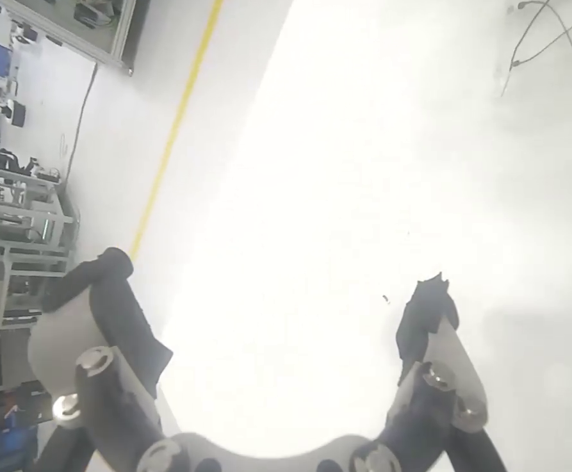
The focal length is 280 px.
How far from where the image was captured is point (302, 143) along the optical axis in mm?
453

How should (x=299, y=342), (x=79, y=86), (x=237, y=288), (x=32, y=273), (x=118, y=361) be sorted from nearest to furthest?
(x=118, y=361) < (x=299, y=342) < (x=237, y=288) < (x=32, y=273) < (x=79, y=86)

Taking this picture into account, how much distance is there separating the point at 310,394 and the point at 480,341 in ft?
0.701

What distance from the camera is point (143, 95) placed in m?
2.561

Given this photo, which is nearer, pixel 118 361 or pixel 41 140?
pixel 118 361

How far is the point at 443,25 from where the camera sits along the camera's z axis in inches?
13.74

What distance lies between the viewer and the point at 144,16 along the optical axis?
2714 mm

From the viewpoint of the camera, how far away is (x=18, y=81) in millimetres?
4806

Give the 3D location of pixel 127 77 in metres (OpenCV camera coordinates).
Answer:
(-1.505, -1.457, 2.840)

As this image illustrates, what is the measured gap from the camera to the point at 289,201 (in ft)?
1.476

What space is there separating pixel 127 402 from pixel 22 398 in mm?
4184

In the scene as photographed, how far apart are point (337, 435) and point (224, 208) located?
0.416 m

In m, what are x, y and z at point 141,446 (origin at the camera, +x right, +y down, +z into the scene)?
(-0.034, 0.050, 0.060)

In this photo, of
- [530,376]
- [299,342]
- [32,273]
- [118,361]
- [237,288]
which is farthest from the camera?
[32,273]

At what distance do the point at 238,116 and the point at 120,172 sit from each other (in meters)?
1.672

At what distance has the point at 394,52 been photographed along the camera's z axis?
1.252 feet

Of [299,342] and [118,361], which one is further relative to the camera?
[299,342]

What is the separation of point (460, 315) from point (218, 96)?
1889 mm

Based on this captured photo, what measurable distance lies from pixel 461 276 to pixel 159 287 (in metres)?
2.088

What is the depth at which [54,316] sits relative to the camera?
2.95 inches

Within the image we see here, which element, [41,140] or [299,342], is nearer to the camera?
[299,342]

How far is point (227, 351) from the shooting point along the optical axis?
0.483m

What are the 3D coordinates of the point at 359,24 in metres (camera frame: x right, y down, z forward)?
(0.094, -0.271, 0.421)
